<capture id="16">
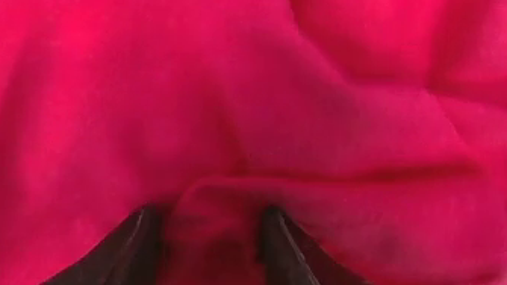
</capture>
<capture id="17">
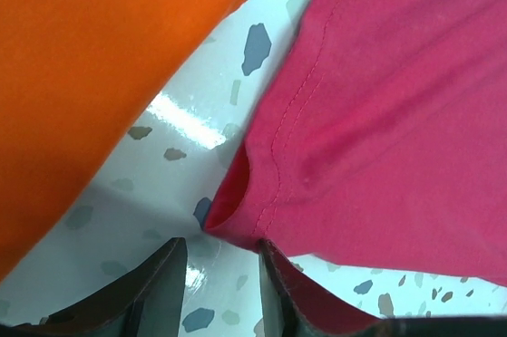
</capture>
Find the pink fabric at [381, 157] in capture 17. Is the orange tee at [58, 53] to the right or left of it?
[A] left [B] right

A

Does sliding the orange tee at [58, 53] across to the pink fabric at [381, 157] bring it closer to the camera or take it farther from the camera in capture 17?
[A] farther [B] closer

A

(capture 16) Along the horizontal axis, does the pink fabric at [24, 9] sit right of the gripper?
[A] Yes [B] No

B

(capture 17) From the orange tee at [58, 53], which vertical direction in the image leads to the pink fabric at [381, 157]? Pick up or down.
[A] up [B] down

B

